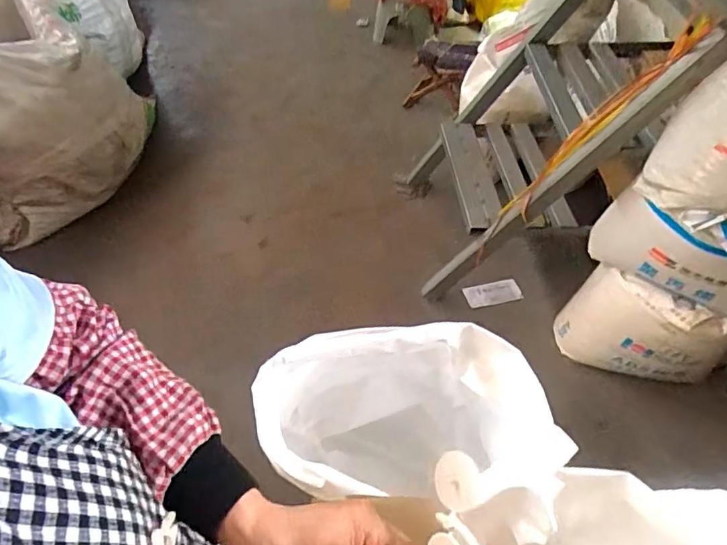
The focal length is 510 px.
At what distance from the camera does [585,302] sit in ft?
4.857

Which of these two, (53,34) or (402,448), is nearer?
(53,34)

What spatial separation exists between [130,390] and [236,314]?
1.522 meters

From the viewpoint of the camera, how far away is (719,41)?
2.706 feet

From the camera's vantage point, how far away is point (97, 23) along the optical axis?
1201 millimetres

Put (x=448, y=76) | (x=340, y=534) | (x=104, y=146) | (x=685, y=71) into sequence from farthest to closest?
(x=448, y=76)
(x=104, y=146)
(x=685, y=71)
(x=340, y=534)

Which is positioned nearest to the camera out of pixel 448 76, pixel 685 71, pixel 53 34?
pixel 685 71

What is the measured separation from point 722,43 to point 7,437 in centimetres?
103.0

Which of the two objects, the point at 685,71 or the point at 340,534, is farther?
the point at 685,71

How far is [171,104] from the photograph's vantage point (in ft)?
5.303

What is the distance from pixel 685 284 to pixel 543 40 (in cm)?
64.9

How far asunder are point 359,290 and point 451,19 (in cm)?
102.8

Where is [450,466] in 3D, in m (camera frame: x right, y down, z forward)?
(0.056, 0.128, 0.361)

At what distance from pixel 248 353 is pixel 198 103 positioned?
1027 mm

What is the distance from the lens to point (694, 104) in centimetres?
93.9

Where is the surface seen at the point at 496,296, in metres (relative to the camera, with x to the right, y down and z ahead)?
(0.427, 0.071, 1.733)

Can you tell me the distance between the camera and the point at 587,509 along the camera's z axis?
1.558 ft

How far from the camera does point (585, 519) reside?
1.564 feet

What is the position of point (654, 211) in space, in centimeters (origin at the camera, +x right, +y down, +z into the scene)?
(59.5, -13.1, 111.2)

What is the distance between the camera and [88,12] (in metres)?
1.170

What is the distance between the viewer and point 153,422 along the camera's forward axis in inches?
14.11

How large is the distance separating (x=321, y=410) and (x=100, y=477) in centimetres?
90.6

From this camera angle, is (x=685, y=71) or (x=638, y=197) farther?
(x=638, y=197)
